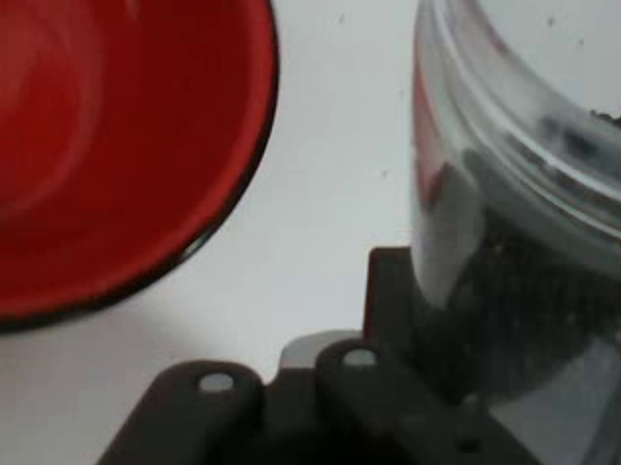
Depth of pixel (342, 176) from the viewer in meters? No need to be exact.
0.39
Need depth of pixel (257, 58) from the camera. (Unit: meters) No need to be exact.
0.32
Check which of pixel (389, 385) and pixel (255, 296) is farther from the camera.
pixel (255, 296)
